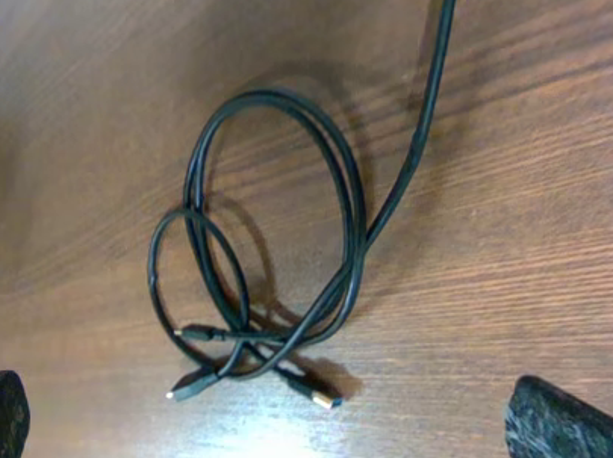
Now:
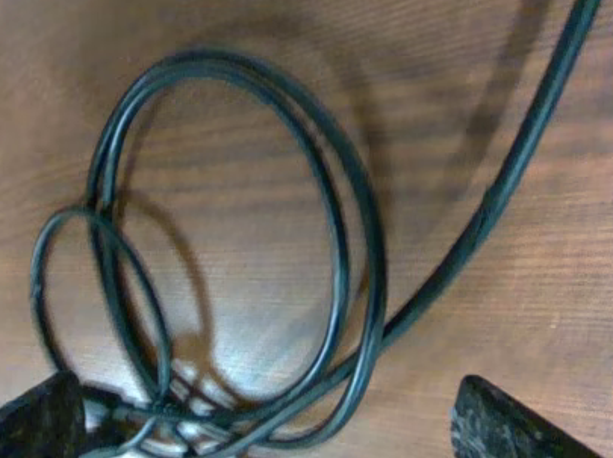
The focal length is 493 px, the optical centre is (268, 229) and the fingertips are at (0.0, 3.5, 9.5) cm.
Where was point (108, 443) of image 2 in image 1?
[210, 371]
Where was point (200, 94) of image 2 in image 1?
[251, 119]
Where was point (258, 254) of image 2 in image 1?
[296, 216]
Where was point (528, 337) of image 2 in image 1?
[461, 224]
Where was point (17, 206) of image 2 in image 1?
[135, 223]
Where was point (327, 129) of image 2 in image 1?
[327, 125]
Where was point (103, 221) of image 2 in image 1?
[195, 214]
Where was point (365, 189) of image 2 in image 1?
[352, 158]
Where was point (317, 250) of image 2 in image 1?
[333, 204]
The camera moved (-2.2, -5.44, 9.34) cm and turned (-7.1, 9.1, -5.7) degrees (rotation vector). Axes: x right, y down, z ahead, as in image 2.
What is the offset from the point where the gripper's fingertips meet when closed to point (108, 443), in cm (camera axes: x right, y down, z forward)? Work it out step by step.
In image 1: (210, 371)
Lens distortion: small
Without the rotation = (210, 371) rotated by (7.1, -9.1, 5.7) degrees = (120, 300)
Shift in y = 300 - 443 = -143 px
Pixels from centre = 300 - 229 = 71 px
Depth = (focal length * move down - pixels from centre * move ahead) / shift = (493 * (-5.44) - 71 * 9.34) / (-143) = (-2681.92 - 663.14) / (-143) = -3345.06 / (-143) = 23.4 cm
Right of the camera ~ -7.7 cm
Down from the camera ~ 10.3 cm
Offset = (right, down, depth) - fingertips = (-7.7, 10.3, 23.4) - (0.0, 3.5, 9.5) = (-7.7, 6.8, 13.9) cm
Is that point where the fingertips would close? no
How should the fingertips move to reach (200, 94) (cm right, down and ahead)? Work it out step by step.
In image 1: (251, 119)
Lens distortion: small
Without the rotation = (251, 119) rotated by (7.1, -9.1, 5.7) degrees = (184, 45)
Shift in y = 45 - 94 = -49 px
Pixels from centre = 45 - 229 = -184 px
Depth = (focal length * move down - pixels from centre * move ahead) / shift = (493 * (-5.44) - (-184) * 9.34) / (-49) = (-2681.92 - (-1718.56)) / (-49) = -963.36 / (-49) = 19.7 cm
Right of the camera = (x - centre x) * depth / focal length = (200 - 268) * 19.7 / 493 = -2.7 cm
Down from the camera = (y - centre y) * depth / focal length = (94 - 229) * 19.7 / 493 = -5.4 cm
Offset = (right, down, depth) - fingertips = (-2.7, -5.4, 19.7) - (0.0, 3.5, 9.5) = (-2.7, -8.9, 10.2) cm
Is that point where the fingertips would close? no
